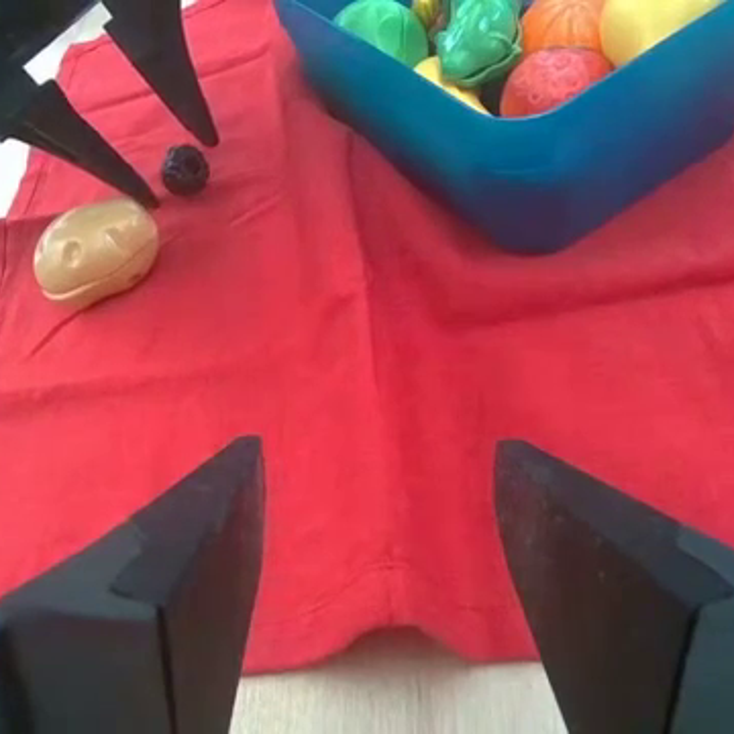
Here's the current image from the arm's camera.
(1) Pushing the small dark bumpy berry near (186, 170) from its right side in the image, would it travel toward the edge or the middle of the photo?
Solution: The edge.
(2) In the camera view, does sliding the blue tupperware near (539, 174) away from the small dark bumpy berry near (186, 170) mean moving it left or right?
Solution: Right.
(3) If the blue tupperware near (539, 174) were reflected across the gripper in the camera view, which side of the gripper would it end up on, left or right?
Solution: Left.
